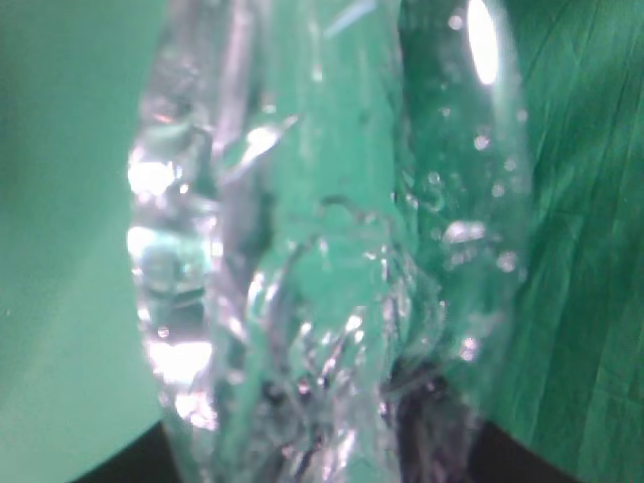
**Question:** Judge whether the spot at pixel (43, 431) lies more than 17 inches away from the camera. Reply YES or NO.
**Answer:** NO

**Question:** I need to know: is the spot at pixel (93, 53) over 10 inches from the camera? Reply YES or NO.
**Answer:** NO

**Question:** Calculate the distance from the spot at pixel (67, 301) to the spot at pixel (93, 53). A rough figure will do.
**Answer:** approx. 4 inches

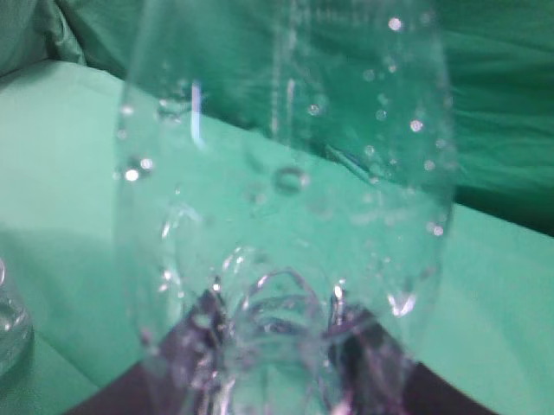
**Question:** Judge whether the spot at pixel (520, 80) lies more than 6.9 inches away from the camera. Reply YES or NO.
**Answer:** YES

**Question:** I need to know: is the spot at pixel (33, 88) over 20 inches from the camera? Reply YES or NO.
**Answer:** YES

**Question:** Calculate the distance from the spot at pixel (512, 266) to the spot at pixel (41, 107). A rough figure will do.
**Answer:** approx. 27 inches

